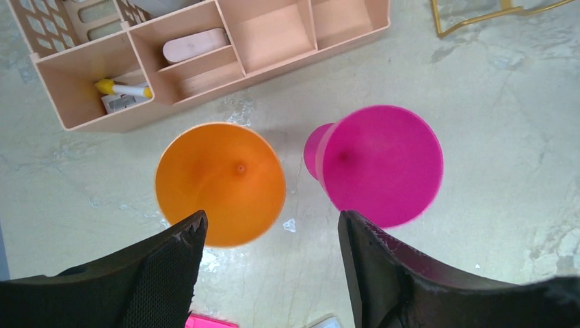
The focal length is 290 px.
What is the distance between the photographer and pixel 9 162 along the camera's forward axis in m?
0.336

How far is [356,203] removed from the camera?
0.225 m

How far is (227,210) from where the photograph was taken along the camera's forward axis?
245mm

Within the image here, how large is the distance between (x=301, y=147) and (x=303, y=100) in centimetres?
5.5

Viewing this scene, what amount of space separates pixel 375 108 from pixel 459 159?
0.777ft

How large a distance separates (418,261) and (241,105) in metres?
0.296

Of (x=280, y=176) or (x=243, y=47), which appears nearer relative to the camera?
(x=280, y=176)

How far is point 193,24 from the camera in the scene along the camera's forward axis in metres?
0.276

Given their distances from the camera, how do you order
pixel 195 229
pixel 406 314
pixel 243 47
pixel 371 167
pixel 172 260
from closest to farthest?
1. pixel 406 314
2. pixel 172 260
3. pixel 195 229
4. pixel 371 167
5. pixel 243 47

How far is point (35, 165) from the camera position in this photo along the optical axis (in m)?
0.338

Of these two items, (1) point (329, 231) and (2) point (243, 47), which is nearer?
(2) point (243, 47)

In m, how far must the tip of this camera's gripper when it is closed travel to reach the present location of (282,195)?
0.048

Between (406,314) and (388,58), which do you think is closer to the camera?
(406,314)

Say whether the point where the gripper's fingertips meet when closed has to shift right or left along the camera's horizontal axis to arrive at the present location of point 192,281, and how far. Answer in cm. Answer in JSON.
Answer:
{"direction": "left", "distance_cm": 3.6}

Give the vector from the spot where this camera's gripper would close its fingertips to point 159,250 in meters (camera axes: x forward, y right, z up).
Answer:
(-0.054, -0.036, -0.002)

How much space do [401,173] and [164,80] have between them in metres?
0.242

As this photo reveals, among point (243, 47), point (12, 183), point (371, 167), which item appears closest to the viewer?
point (371, 167)

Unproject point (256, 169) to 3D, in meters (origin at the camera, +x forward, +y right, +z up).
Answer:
(0.288, -0.037, -0.002)

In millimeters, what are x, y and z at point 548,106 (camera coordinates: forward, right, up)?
(370, 323, 77)

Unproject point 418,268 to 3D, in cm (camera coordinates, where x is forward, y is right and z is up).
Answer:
(7.9, 3.4, -2.8)

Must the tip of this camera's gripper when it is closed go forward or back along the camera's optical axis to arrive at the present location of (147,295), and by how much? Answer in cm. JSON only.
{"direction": "back", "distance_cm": 6.2}

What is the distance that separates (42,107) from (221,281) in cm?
29.1

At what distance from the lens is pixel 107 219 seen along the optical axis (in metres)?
0.348

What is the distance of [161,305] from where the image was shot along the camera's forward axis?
0.095 m

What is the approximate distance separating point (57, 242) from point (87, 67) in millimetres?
213

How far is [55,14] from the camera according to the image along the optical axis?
0.296 metres

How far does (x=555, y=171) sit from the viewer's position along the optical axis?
0.378m
